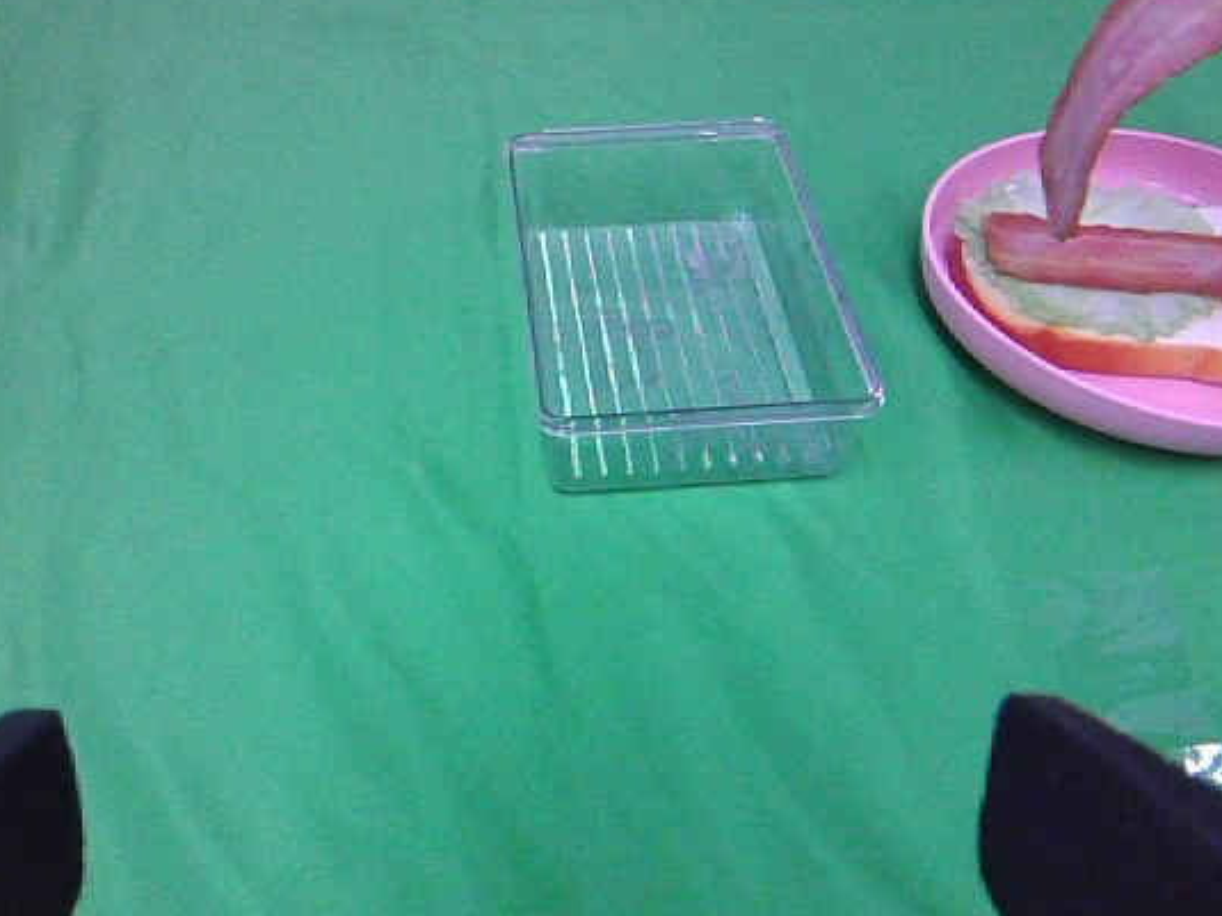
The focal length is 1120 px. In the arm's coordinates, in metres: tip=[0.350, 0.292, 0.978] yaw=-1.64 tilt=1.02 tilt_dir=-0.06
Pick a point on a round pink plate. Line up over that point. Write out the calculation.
Round pink plate: pixel (1177, 414)
Going straight down, the gripper lands: below the image
Error right in the image ≈ 0.259 m
Error up in the image ≈ 0.251 m
Image right, in the arm's axes = (cos(yaw), sin(yaw)) = (cos(-1.64), sin(-1.64)) = (-0.069, -0.998)
Image up, in the arm's axes = (-sin(yaw), cos(yaw)) = (0.998, -0.069)
Move = error right × image right + error up × image up = 0.259 × (-0.069, -0.998) + 0.251 × (0.998, -0.069) = (0.233, -0.276) m
Target = tip + move = (0.350, 0.292) + (0.233, -0.276) = (0.583, 0.016) m
Length of the move = √(0.233² + (-0.276)²) = 0.361 m
Lined up before moving (within 0.02 m)? 0.361 ≥ 0.02, so no
